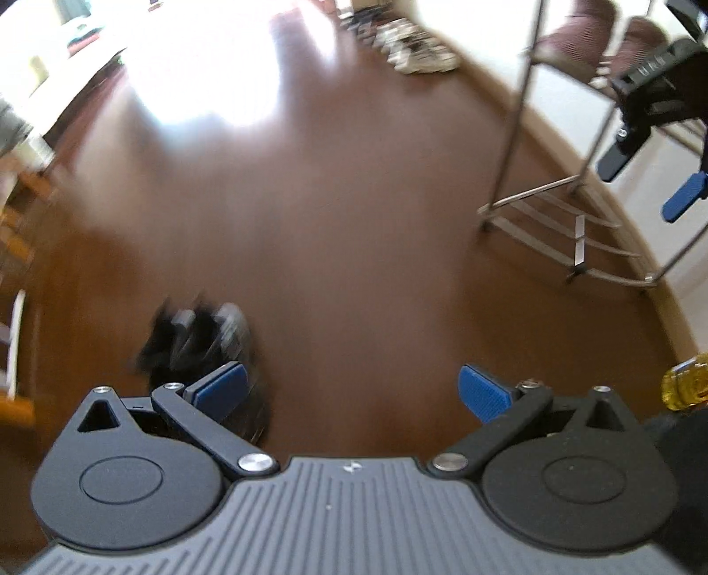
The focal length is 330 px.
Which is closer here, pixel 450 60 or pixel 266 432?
pixel 266 432

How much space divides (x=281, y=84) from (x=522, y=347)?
1.302m

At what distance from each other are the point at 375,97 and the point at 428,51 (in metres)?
0.373

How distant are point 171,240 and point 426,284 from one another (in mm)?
695

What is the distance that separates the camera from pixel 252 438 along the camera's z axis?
56.1 centimetres

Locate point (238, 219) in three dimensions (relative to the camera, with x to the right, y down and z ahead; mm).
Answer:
(-308, -177, 821)

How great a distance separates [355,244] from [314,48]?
4.245 ft

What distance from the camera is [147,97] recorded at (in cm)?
137.6

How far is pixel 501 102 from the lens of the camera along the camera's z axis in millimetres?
1010

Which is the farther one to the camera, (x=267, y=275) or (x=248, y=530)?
(x=267, y=275)

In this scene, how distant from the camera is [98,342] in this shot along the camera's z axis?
2.265 feet

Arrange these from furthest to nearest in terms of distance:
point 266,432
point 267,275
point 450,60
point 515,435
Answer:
point 450,60
point 267,275
point 266,432
point 515,435

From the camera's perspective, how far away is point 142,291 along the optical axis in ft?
2.454

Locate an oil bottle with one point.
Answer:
[683,387]

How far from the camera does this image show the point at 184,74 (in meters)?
1.430

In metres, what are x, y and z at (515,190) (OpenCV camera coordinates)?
(0.444, -0.262, 0.797)

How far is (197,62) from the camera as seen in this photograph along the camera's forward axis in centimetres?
150.2

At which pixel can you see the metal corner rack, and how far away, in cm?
[575,220], 72.2 cm

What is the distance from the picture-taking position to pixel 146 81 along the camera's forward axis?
1.526 meters
